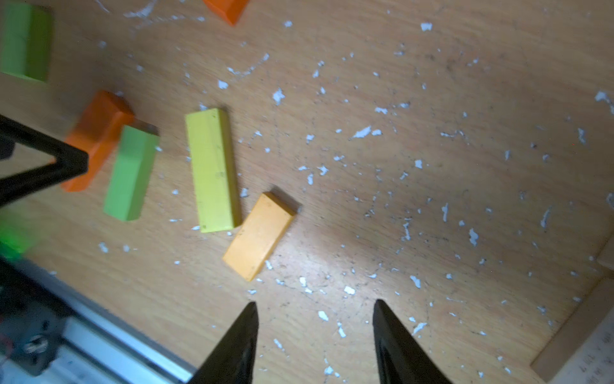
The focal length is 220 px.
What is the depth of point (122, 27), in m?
0.192
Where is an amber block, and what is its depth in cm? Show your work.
Pixel: (259, 236)
Edges: (243, 221), (277, 243)
Size in the image = sqrt((277 - 243)^2 + (243 - 221)^2) = 40 px
Actual size ≈ 3.0 cm
Distance = focal length * actual size / size in the image = 220 * 3.0 / 40 = 16.5 cm
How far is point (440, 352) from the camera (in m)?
0.157
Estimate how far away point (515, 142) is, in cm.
14.6
